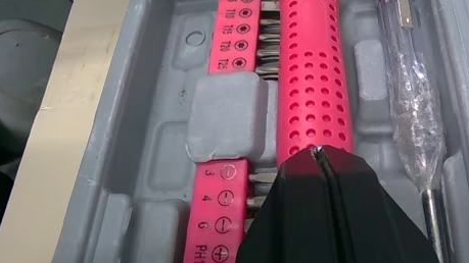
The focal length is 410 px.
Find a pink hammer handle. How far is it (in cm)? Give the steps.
Location: (312, 69)
Endpoints: (279, 61), (342, 61)
Apparent size = 342 - 279 = 63 px
True size ~ 2.1 cm
Distance from the camera = focal length * true size / apparent size = 410 * 2.1 / 63 = 13.7 cm
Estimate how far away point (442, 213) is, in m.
0.110
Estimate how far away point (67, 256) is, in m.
0.113
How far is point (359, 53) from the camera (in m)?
0.143
